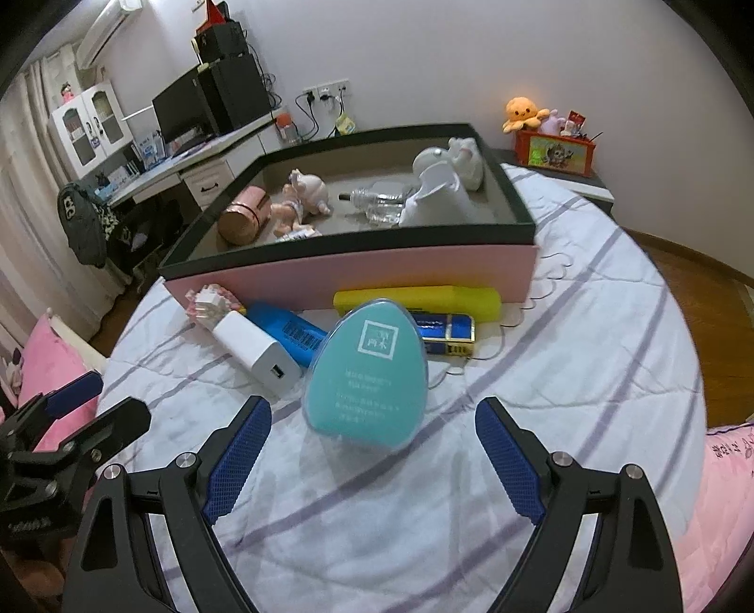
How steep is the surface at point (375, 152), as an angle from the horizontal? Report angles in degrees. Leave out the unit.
78

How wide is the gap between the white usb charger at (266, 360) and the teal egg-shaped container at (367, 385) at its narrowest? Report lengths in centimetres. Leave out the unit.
3

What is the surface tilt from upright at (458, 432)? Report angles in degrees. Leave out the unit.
90

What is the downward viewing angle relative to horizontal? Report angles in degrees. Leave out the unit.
48

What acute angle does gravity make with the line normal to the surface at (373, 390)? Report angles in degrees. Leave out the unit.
22

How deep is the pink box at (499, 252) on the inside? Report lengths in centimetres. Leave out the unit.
5

